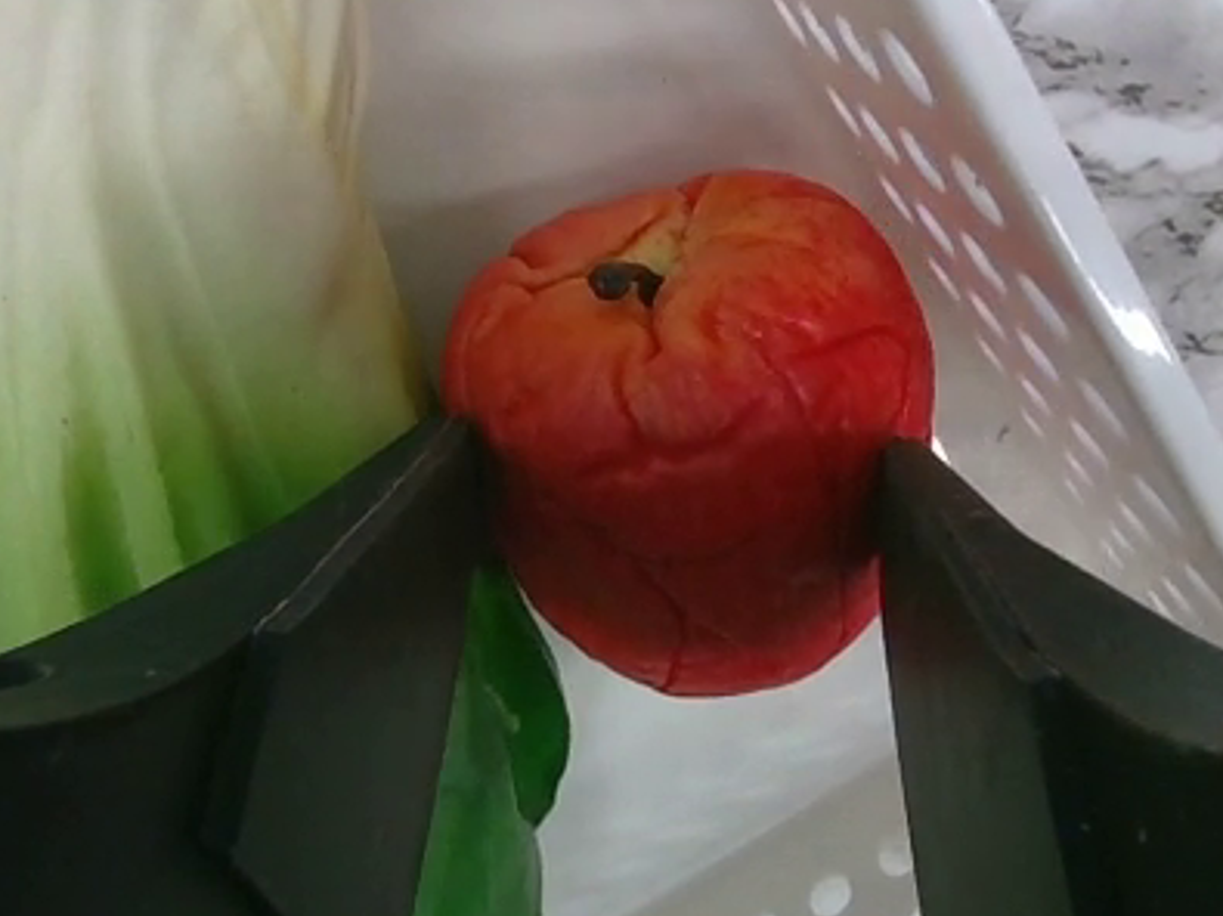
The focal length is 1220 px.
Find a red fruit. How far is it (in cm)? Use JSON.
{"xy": [688, 363], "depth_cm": 13.6}
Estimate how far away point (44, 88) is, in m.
0.118
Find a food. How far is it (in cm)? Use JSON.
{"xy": [150, 345], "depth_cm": 12.7}
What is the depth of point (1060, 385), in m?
0.146
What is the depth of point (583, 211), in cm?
15.5
